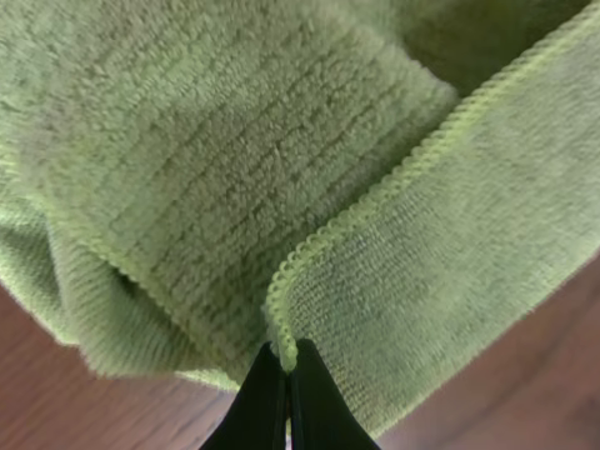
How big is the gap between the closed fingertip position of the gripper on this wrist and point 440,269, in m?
0.045

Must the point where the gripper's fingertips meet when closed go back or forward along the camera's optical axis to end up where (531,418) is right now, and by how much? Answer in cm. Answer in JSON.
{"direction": "forward", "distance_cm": 3.5}

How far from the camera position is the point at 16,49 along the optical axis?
0.276 feet

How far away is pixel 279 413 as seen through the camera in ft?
0.208

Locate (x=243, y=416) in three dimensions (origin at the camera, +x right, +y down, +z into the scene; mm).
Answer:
(-9, 29, 60)

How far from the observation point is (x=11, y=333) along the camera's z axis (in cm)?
13.6

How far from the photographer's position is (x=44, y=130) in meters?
0.086

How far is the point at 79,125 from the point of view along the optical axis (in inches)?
3.43

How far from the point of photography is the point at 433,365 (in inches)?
4.10

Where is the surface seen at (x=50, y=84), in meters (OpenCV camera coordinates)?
(-0.055, -0.031, 0.086)

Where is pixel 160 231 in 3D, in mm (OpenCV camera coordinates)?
(-32, 2, 92)

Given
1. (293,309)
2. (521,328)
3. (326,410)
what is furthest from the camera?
(521,328)

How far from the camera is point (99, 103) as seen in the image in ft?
0.285

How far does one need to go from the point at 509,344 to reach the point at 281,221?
89mm

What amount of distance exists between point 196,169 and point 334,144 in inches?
1.23

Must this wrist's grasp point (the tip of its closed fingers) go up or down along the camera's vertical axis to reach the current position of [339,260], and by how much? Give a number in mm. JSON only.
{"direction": "up", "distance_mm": 27}

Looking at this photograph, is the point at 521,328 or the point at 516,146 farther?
the point at 521,328

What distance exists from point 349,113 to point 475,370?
0.093 meters

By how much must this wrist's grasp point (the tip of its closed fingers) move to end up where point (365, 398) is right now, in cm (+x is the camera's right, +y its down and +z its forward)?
(2.0, 0.8, 0.4)

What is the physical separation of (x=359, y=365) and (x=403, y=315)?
1.6cm

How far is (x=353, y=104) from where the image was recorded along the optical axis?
0.090 m

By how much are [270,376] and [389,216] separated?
42mm

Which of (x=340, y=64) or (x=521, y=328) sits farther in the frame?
(x=521, y=328)

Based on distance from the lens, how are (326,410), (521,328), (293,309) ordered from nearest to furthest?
(326,410), (293,309), (521,328)

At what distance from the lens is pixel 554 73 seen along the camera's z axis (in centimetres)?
9.6

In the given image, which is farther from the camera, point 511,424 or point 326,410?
point 511,424
